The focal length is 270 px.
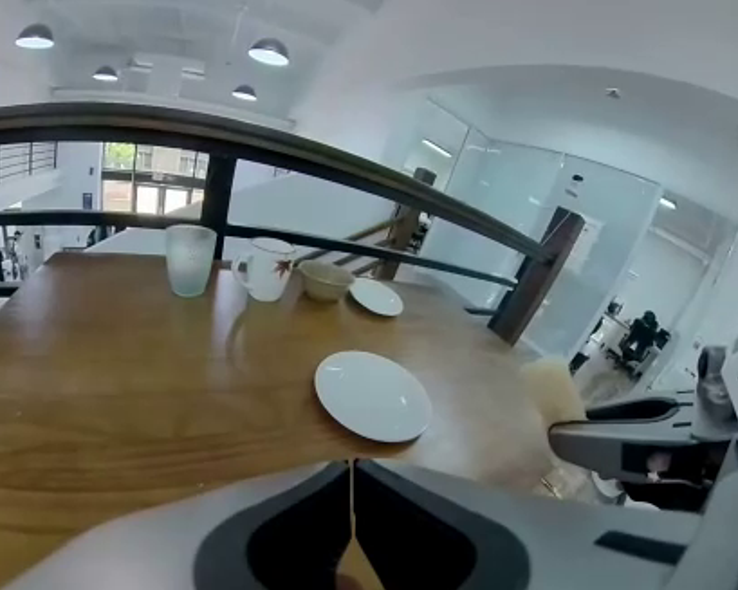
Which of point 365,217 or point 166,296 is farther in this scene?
point 365,217

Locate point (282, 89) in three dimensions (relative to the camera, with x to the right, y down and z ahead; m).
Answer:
(-1.365, -3.523, 4.026)

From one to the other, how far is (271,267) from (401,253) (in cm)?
55.4

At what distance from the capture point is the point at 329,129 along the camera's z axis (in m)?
3.76

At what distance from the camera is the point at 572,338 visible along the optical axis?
132.26 inches

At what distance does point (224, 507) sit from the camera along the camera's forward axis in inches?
2.28

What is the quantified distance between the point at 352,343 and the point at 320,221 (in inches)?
77.22

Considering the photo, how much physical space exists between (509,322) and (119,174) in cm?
537.4

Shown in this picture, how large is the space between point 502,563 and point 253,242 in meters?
0.46

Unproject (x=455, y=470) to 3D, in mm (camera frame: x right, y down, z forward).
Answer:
(102, 194, 265)

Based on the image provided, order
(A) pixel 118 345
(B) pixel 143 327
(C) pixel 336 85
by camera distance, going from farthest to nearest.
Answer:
(C) pixel 336 85 → (B) pixel 143 327 → (A) pixel 118 345

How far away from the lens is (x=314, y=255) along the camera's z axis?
2.27 meters

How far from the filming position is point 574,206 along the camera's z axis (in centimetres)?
343.1

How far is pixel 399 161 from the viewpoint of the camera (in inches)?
136.93

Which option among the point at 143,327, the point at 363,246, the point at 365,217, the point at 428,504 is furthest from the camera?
the point at 365,217

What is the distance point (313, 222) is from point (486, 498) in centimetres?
227.4

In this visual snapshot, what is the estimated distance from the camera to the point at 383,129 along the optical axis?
3.26 metres

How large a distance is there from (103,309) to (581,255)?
14.946 feet

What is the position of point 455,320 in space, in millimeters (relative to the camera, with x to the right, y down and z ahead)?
(227, 63, 701)

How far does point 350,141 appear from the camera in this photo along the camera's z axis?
3570 mm

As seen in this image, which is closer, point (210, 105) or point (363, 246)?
point (363, 246)

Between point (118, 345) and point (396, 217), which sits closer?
point (118, 345)

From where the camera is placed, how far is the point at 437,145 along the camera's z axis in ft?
12.80
